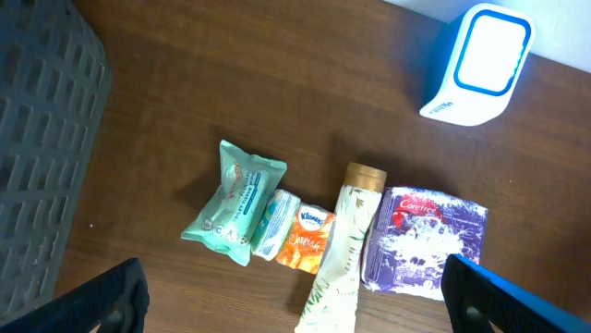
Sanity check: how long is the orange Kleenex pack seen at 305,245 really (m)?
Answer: 0.074 m.
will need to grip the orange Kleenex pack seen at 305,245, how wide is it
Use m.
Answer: 0.046 m.
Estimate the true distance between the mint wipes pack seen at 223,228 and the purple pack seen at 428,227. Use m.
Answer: 0.226 m.
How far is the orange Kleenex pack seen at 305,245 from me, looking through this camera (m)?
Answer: 0.347 m.
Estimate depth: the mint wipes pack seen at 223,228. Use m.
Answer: 0.320 m.
